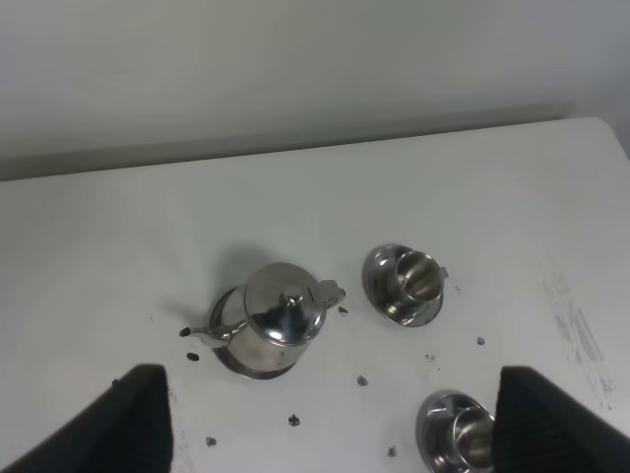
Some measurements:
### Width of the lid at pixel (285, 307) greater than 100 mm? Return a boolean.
false

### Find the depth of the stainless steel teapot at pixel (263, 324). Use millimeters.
Roughly 469 mm from the viewpoint.

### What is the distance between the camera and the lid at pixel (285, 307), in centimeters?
That's 47.5 cm.

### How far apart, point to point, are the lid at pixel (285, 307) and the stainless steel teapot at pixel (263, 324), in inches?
The distance is about 0.9 in.

